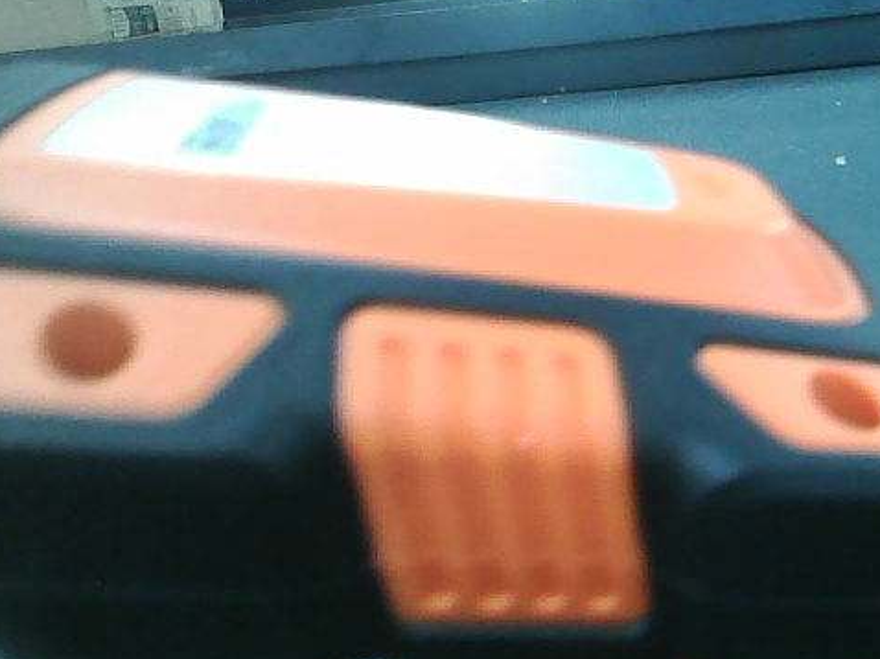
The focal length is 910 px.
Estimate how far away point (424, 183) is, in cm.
8.0
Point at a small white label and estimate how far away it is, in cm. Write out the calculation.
Location: (155, 122)
Edge pixels: (75, 115), (667, 174)
Size in pixels = √((667 − 75)² + (174 − 115)²) = 595 px
Physical size ≈ 5.5 cm
Depth = focal length × physical size ÷ size in pixels = 910 × 5.5 ÷ 595 = 8.4 cm
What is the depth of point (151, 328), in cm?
6.2
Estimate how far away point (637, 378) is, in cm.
6.7
